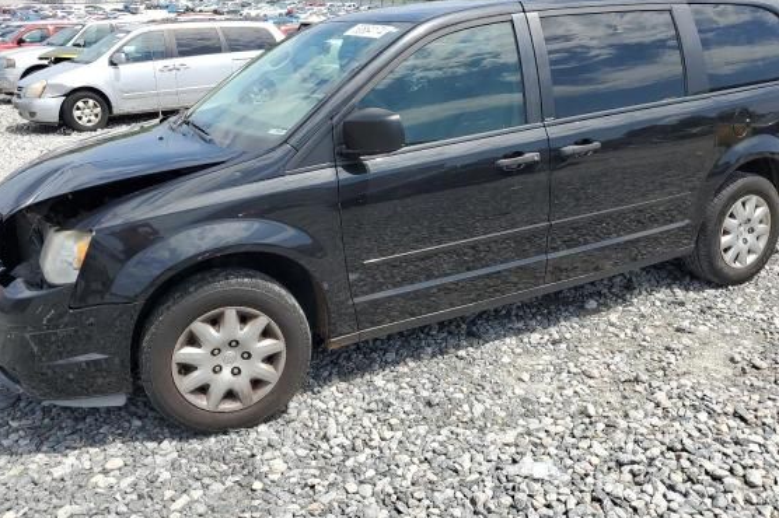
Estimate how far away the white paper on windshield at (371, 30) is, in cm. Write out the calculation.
Edges: (348, 29), (395, 32)
Real span ≈ 24.6 cm
Apparent span = √((395 - 348)² + (32 - 29)²) = 47 px
Focal length ≈ 700 px
Depth = focal length · real span / apparent span = 700 · 24.6 / 47 = 366.4 cm
